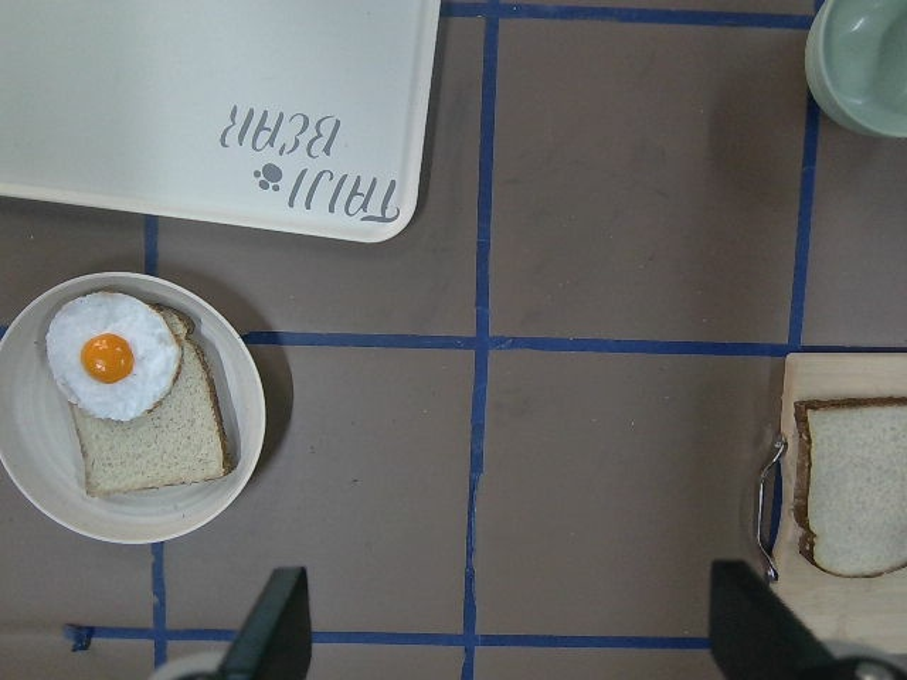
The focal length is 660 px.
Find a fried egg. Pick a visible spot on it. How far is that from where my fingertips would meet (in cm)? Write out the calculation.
Where the fingertips would meet: pixel (506, 582), depth ~ 16.0 cm
Fried egg: pixel (115, 354), depth ~ 45.9 cm
Ahead = object depth - fingertip depth = 45.9 - 16.0 = 29.9 cm
Right of the fingertips ~ -25.4 cm
Down from the fingertips ~ -4.7 cm
Total distance = sqrt(ahead**2 + right**2 + down**2) = sqrt(29.9**2 + (-25.4)**2 + (-4.7)**2) = 39.5 cm
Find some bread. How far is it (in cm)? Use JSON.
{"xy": [852, 466], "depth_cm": 48.6}
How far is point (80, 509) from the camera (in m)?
0.488
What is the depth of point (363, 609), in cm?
51.7
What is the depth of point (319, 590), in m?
0.514
